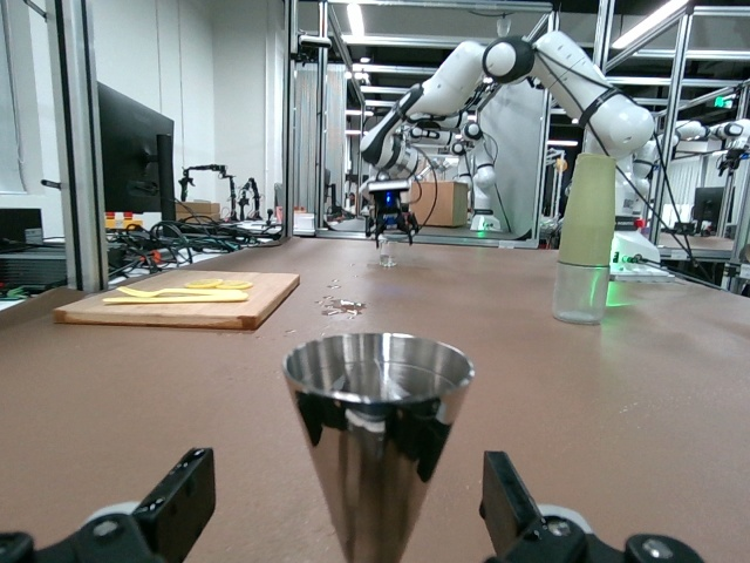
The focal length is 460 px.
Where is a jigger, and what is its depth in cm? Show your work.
Position in the image: (394, 442)
Edge pixels: (314, 465), (455, 418)
Size in the image = √((455 - 314)² + (465 - 418)²) = 149 px
Physical size ≈ 3.5 cm
Depth = focal length × physical size / size in the image = 460 × 3.5 / 149 = 10.8 cm
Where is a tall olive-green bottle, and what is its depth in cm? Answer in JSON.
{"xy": [581, 282], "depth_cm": 62.6}
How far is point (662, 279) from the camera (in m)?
1.05
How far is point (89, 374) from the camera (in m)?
0.39
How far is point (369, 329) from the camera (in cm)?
56.4
